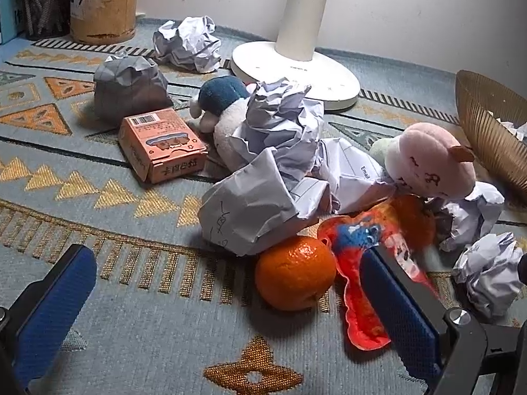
I'd like to know the width of the orange box seen at (157, 142). In cm, please. Just the number.
Answer:
5.1
Compute the depth of the orange box seen at (157, 142) in camera coordinates. In cm, please. Just the number.
Answer:
20.9
What's the range from the camera to the pink plush toy seen at (425, 158), in cm? Just the number.
Answer:
14.7
